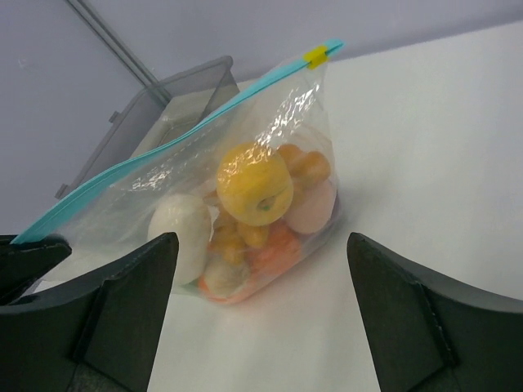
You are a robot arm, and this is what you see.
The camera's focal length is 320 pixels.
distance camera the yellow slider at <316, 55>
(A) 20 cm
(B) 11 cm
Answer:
(A)
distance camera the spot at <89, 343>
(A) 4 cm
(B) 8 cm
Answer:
(B)
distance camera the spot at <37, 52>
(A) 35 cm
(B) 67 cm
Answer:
(B)
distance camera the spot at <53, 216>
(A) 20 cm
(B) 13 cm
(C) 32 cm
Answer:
(A)
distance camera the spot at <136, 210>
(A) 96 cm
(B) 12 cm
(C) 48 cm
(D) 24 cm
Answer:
(D)
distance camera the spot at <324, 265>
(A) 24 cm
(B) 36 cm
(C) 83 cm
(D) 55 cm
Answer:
(B)
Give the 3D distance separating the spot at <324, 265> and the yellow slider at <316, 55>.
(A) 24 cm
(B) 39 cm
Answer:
(A)
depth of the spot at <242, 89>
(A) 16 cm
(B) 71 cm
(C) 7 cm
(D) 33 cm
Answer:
(B)
